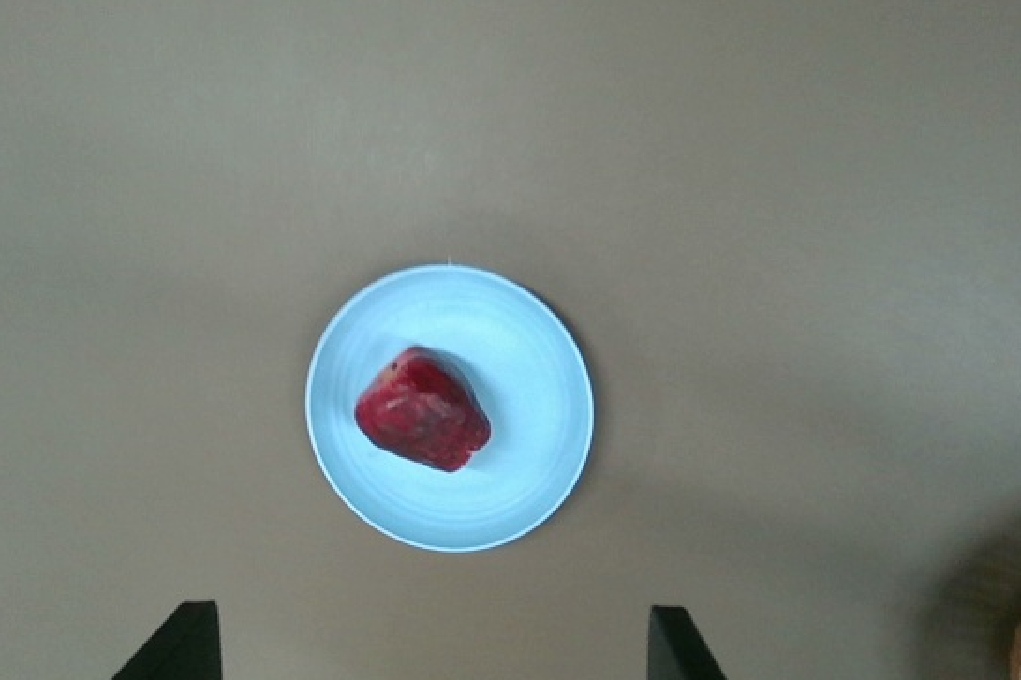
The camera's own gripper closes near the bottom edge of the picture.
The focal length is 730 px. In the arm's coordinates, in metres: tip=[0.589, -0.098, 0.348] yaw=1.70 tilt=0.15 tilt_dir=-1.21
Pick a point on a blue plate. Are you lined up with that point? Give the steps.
Blue plate: pixel (529, 403)
Where the gripper would land: (537, 402)
Error right in the picture: about -0.006 m
Error up in the picture: about -0.001 m
Picture right, in the arm's axes = (cos(yaw), sin(yaw)) = (cos(1.70), sin(1.70)) = (-0.129, 0.992)
Picture up, in the arm's axes = (-sin(yaw), cos(yaw)) = (-0.992, -0.129)
Move = error right * picture right + error up * picture up = -0.006 * (-0.129, 0.992) + (-0.001) * (-0.992, -0.129) = (0.002, -0.006) m
New position = tip + move = (0.589, -0.098) + (0.002, -0.006) = (0.591, -0.104) m
Distance to move = sqrt(0.002^2 + (-0.006)^2) = 0.006 m
Lined up (within 0.02 m)? 0.006 < 0.02, so yes
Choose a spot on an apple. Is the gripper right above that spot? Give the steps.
Apple: pixel (424, 411)
Where the gripper would land: (537, 402)
Error right in the picture: about -0.065 m
Error up in the picture: about 0.004 m
Picture right, in the arm's axes = (cos(yaw), sin(yaw)) = (cos(1.70), sin(1.70)) = (-0.129, 0.992)
Picture up, in the arm's axes = (-sin(yaw), cos(yaw)) = (-0.992, -0.129)
Move = error right * picture right + error up * picture up = -0.065 * (-0.129, 0.992) + 0.004 * (-0.992, -0.129) = (0.004, -0.065) m
New position = tip + move = (0.589, -0.098) + (0.004, -0.065) = (0.593, -0.163) m
Distance to move = sqrt(0.004^2 + (-0.065)^2) = 0.065 m
Lined up (within 0.02 m)? 0.065 >= 0.02, so no
